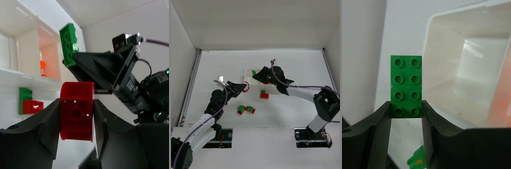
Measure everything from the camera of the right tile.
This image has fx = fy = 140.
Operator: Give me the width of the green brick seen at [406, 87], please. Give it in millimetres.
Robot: I'd put it at 31 millimetres.
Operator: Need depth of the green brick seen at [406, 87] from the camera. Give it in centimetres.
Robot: Approximately 13.9 centimetres.
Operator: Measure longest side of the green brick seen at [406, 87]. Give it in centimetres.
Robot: I make the green brick seen at [406, 87] about 6.2 centimetres.
